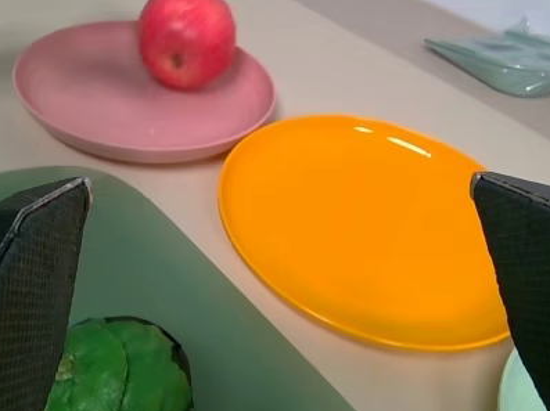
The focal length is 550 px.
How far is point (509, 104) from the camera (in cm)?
49.7
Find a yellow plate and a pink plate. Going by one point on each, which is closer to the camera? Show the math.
Yellow plate: pixel (347, 212), depth ≈ 34.0 cm
Pink plate: pixel (82, 78), depth ≈ 42.6 cm
Depths: 34.0 < 42.6
Answer: yellow plate
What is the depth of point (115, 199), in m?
0.323
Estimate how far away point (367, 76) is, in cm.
50.5
